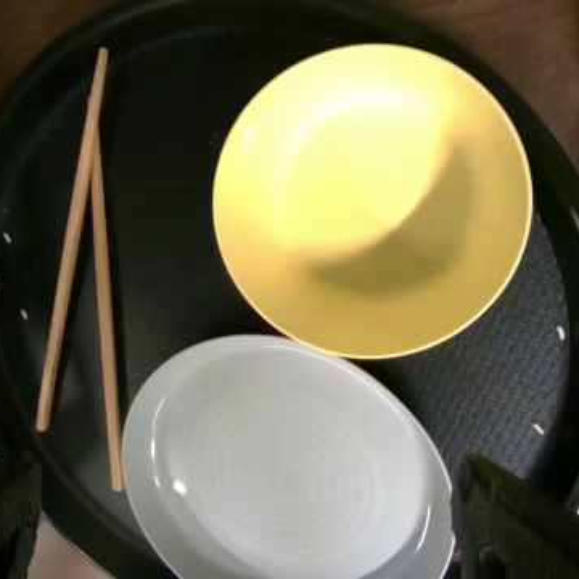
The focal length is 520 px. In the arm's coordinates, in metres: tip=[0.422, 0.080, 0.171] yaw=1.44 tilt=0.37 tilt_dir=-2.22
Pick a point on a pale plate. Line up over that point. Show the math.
Pale plate: pixel (288, 484)
Where the gripper would land: (357, 280)
Error right in the image ≈ -0.032 m
Error up in the image ≈ -0.122 m
Image right, in the arm's axes = (cos(yaw), sin(yaw)) = (cos(1.44), sin(1.44)) = (0.130, 0.991)
Image up, in the arm's axes = (-sin(yaw), cos(yaw)) = (-0.991, 0.130)
Move = error right × image right + error up × image up = -0.032 × (0.130, 0.991) + (-0.122) × (-0.991, 0.130) = (0.117, -0.048) m
Target = tip + move = (0.422, 0.080) + (0.117, -0.048) = (0.539, 0.032) m
Length of the move = √(0.117² + (-0.048)²) = 0.126 m
Lined up before the move (within 0.02 m)? 0.126 ≥ 0.02, so no
